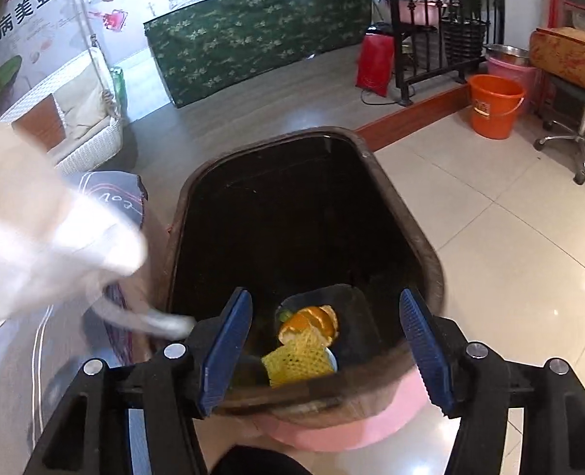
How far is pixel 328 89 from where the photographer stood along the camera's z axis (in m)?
1.599

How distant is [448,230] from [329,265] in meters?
0.620

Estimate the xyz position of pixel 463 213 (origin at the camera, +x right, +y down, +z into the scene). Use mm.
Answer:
(608, -81, 939)

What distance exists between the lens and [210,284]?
326 mm

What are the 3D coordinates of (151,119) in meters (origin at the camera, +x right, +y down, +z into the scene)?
(-1.182, -0.934, 2.113)

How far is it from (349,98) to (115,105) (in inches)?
48.12

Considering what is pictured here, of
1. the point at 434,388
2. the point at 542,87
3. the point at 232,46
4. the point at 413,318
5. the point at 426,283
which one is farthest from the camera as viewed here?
the point at 232,46

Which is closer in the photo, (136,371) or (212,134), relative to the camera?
(136,371)

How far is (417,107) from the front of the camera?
4.164ft

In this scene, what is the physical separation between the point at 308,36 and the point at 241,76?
0.654 meters

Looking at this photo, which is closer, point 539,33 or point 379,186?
point 379,186

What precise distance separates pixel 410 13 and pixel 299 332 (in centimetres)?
135.9

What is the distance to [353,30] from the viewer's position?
216.0 cm

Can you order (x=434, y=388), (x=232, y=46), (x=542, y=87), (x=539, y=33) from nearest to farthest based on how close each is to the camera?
(x=434, y=388)
(x=539, y=33)
(x=542, y=87)
(x=232, y=46)

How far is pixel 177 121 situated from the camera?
1.859 metres

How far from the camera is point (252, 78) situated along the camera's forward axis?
209.6 cm

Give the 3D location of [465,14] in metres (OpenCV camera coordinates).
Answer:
(0.994, -1.335, 1.187)

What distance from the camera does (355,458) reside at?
524 mm

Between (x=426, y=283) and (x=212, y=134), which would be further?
(x=212, y=134)

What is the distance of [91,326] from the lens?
16.2cm

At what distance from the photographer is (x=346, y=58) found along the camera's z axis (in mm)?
1969

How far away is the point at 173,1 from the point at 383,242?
8.828ft

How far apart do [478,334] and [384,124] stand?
3.229 feet
